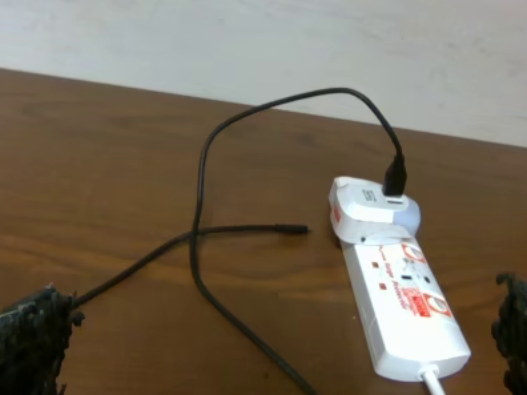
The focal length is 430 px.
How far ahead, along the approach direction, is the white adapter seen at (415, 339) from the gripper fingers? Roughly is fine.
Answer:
13 centimetres
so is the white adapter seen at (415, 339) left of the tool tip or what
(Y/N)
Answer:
N
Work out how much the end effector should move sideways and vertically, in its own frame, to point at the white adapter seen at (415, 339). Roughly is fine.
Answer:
9 centimetres to the right, then 14 centimetres down
